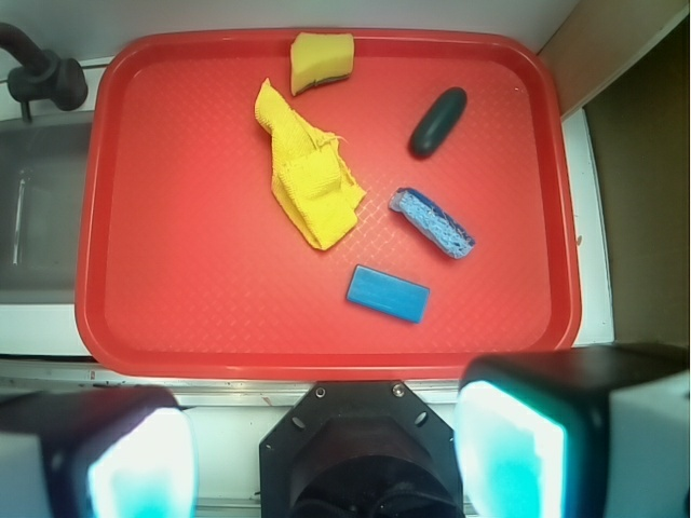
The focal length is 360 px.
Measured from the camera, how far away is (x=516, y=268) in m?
0.297

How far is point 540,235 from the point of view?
0.301 m

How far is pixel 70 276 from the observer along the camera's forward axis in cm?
29.3

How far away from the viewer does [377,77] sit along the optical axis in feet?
1.028

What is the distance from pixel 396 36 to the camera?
1.008 feet

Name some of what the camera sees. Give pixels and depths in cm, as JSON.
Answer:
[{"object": "red tray", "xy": [195, 314], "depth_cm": 28.5}, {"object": "crumpled yellow cloth", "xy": [310, 183], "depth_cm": 27.5}, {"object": "blue rectangular block", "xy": [389, 295], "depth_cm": 27.9}, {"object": "light-blue sponge", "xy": [432, 220], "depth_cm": 27.9}, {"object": "plastic pickle", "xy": [436, 120], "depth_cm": 29.1}, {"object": "yellow sponge", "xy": [321, 62], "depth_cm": 29.3}]

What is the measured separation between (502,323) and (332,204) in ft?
0.561

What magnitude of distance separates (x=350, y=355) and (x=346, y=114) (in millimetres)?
204

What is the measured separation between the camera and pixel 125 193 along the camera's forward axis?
0.971ft

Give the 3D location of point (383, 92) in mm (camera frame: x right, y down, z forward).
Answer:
(49, -152, 311)

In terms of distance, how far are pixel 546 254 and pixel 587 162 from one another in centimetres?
10.3

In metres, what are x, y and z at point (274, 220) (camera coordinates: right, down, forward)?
(-0.044, -0.036, 0.295)

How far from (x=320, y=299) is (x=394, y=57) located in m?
0.230

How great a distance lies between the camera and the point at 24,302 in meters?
0.291

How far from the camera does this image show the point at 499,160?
0.308 metres
